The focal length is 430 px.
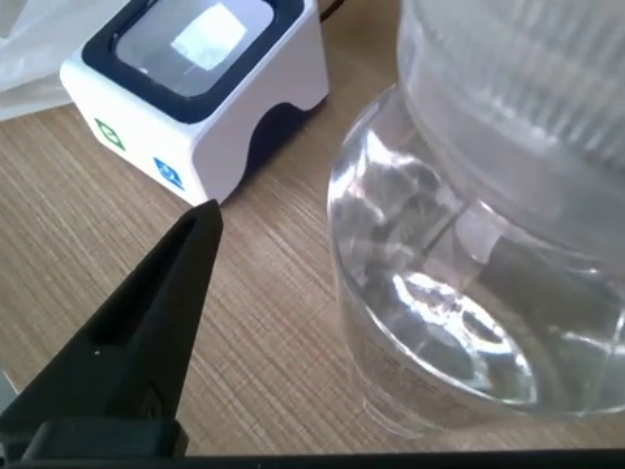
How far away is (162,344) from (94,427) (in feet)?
0.074

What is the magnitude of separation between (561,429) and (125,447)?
18.3cm

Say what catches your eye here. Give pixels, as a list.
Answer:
- bottle [525,261]

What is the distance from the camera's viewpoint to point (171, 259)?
0.095m

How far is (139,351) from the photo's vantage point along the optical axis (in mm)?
77

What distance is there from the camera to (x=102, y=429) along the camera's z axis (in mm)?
63

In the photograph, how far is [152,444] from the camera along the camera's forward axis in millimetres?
62

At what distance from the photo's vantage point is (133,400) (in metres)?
0.074

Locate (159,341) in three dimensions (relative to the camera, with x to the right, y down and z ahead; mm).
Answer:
(-29, 20, 83)

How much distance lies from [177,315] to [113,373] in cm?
2.1

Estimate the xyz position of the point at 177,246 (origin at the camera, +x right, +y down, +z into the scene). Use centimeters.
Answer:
(-3.1, 0.3, 9.9)

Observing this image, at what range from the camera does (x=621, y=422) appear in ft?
0.565

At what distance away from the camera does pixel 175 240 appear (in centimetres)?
10.0

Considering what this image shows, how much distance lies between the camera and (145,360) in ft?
0.255
